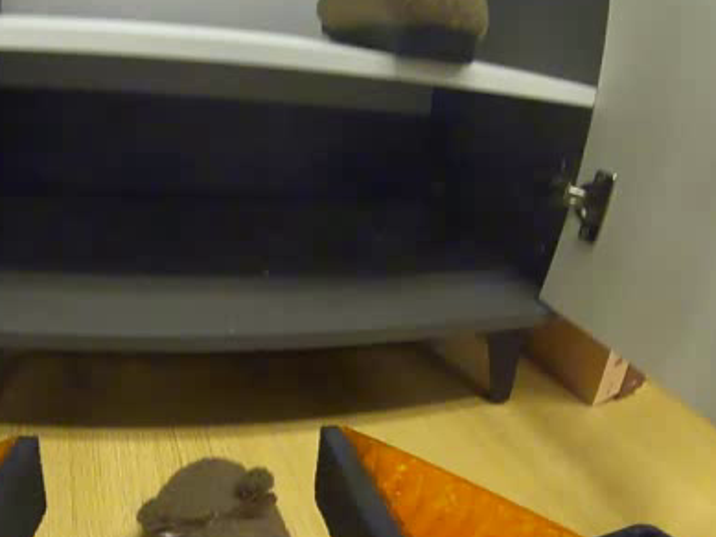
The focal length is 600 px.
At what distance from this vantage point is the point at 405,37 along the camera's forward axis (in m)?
0.34

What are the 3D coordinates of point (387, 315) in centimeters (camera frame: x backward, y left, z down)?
(-52.0, -2.7, 4.7)

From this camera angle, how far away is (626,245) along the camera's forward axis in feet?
1.48

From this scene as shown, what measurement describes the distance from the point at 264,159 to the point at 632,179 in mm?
400

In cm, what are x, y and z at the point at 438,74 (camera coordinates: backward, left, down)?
(-36.7, -5.9, -13.9)

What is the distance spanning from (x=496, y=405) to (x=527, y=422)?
4.1 cm

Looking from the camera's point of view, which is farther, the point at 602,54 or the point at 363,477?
the point at 602,54

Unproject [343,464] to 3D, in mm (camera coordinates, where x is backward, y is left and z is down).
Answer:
(-146, 1, 58)

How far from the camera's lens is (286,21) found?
56.6 cm

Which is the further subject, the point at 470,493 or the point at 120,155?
the point at 120,155

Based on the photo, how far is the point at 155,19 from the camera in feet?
1.66

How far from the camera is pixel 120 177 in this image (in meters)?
0.59

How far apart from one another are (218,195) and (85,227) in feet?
0.54

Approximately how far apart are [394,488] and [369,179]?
620 mm

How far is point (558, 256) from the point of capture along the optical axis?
1.709 feet

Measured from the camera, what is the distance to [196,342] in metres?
0.46

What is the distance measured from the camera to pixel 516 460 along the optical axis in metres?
0.54

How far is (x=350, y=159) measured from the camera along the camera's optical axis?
0.70 metres

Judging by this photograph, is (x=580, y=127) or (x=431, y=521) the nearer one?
(x=431, y=521)

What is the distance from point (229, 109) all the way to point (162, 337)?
29.9 centimetres

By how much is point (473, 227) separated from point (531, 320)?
6.40 inches
